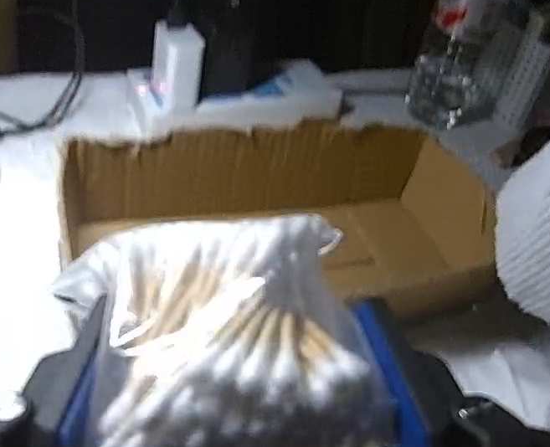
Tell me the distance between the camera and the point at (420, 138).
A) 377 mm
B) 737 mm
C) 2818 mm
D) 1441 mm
A

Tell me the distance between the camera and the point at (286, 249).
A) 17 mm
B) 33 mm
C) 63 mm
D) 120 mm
D

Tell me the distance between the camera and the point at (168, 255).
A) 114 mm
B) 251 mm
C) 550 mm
A

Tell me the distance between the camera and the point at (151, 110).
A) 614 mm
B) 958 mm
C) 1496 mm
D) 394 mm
D

